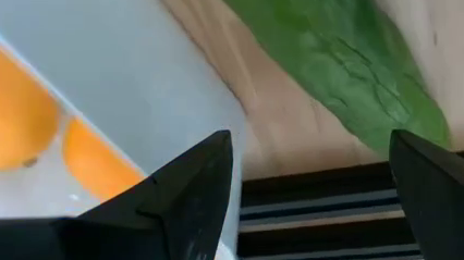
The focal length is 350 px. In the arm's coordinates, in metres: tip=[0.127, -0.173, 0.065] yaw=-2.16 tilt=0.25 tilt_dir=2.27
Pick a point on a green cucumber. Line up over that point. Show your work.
Green cucumber: at (318, 31)
Spot straight below the gripper: (314, 77)
Offset right in the image ≈ 0.001 m
Offset up in the image ≈ 0.021 m
Image right, in the arm's axes = (cos(yaw), sin(yaw)) = (cos(-2.16), sin(-2.16)) = (-0.556, -0.831)
Image up, in the arm's axes = (-sin(yaw), cos(yaw)) = (0.831, -0.556)
Move = offset right × image right + offset up × image up = 0.001 × (-0.556, -0.831) + 0.021 × (0.831, -0.556) = (0.017, -0.013) m
New position = tip + move = (0.127, -0.173) + (0.017, -0.013) = (0.144, -0.186) m
Distance to move = √(0.017² + (-0.013)²) = 0.021 m
Lined up before moving (within 0.02 m)? 0.021 ≥ 0.02, so no
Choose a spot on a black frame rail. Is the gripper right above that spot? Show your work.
Black frame rail: at (351, 236)
Spot straight below the gripper: (314, 77)
Offset right in the image ≈ 0.034 m
Offset up in the image ≈ -0.141 m
Image right, in the arm's axes = (cos(yaw), sin(yaw)) = (cos(-2.16), sin(-2.16)) = (-0.556, -0.831)
Image up, in the arm's axes = (-sin(yaw), cos(yaw)) = (0.831, -0.556)
Move = offset right × image right + offset up × image up = 0.034 × (-0.556, -0.831) + (-0.141) × (0.831, -0.556) = (-0.136, 0.050) m
New position = tip + move = (0.127, -0.173) + (-0.136, 0.050) = (-0.009, -0.123) m
Distance to move = √((-0.136)² + 0.050²) = 0.145 m
Lined up (within 0.02 m)? 0.145 ≥ 0.02, so no
